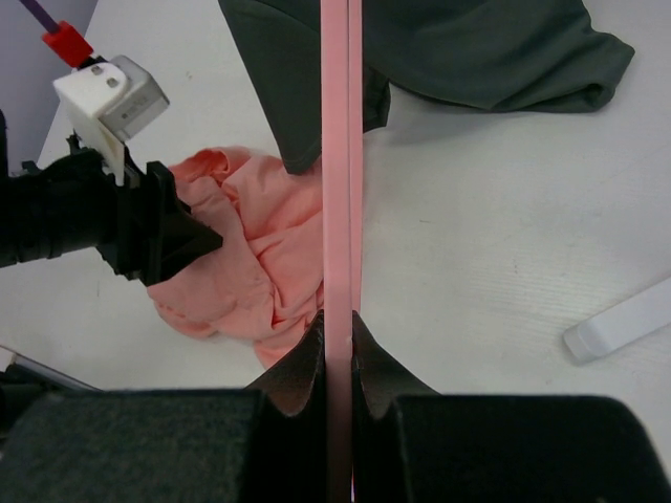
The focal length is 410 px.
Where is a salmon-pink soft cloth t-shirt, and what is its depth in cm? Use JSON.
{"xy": [255, 290], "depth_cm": 40.8}
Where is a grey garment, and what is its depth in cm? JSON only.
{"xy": [485, 55], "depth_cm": 38.9}
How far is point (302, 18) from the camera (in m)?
0.297
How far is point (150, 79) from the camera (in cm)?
24.8
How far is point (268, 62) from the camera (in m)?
0.315
